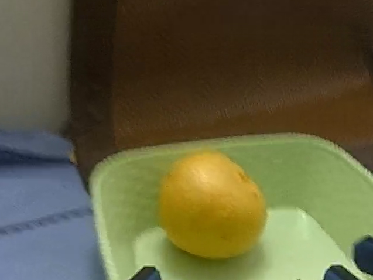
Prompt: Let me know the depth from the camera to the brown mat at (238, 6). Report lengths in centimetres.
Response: Approximately 37.7 centimetres.

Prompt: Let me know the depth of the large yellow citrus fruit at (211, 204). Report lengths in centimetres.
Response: Approximately 23.8 centimetres.

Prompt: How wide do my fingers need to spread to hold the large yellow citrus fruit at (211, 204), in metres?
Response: Close to 0.068 metres.

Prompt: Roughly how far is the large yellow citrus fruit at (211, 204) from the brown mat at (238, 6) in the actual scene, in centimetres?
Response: It's about 21.9 centimetres.

